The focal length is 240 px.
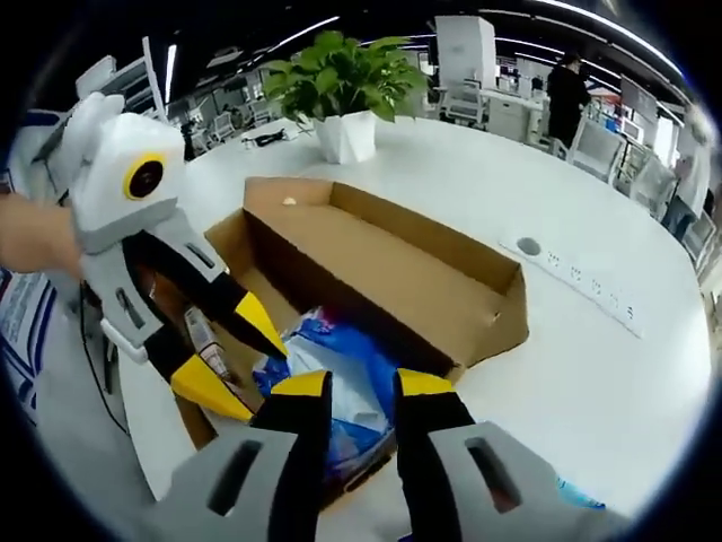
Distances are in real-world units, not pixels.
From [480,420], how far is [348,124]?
55.1 centimetres

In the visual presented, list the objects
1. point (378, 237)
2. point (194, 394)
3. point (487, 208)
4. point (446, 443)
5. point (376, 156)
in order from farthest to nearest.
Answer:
point (376, 156)
point (487, 208)
point (378, 237)
point (194, 394)
point (446, 443)

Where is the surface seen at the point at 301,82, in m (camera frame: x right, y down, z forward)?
(-0.130, -0.393, 0.387)

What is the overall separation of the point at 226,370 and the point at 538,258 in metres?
0.408

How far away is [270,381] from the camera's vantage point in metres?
0.169

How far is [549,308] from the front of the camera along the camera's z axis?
21.6 centimetres

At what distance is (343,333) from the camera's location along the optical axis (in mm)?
177

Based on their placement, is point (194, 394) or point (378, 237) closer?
point (194, 394)

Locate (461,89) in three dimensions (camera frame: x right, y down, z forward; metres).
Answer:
(1.246, -2.208, 2.174)

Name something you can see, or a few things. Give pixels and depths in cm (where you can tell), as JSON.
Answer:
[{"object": "long white strip", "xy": [587, 289]}, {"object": "white square pot", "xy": [349, 133], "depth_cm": 47.7}]

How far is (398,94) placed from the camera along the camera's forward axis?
432 mm

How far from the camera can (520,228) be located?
0.316 m

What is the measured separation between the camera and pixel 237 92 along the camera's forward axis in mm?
4140

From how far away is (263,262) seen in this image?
0.313m

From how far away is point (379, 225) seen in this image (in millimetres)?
324

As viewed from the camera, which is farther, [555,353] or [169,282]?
[169,282]

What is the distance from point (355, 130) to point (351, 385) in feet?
1.672

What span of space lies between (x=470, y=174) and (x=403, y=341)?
44.2cm
